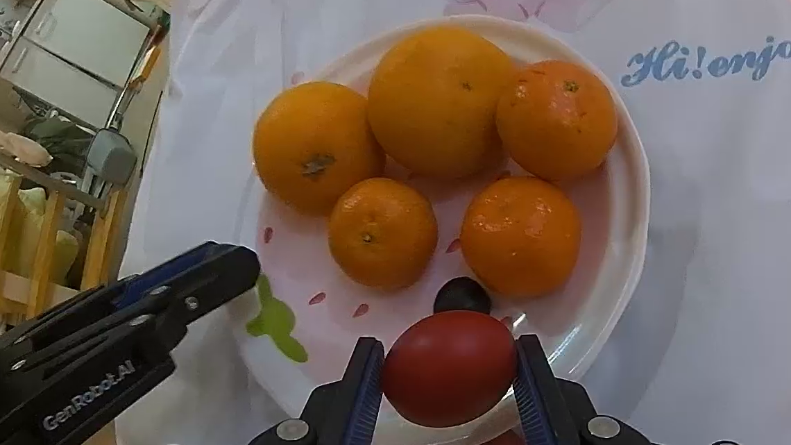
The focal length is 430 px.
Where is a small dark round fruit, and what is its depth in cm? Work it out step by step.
Pixel: (463, 294)
Edges: (437, 294), (489, 295)
Size in pixels = √((489 - 437)² + (295 - 294)²) = 52 px
True size ≈ 2.0 cm
Depth = focal length × true size / size in pixels = 430 × 2.0 / 52 = 16.5 cm
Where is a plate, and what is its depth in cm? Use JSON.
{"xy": [320, 312], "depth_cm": 19.5}
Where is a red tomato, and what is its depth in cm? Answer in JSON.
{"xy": [451, 366], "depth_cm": 10.4}
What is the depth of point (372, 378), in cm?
10.0
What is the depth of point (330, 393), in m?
0.092
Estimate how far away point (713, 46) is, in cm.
14.5
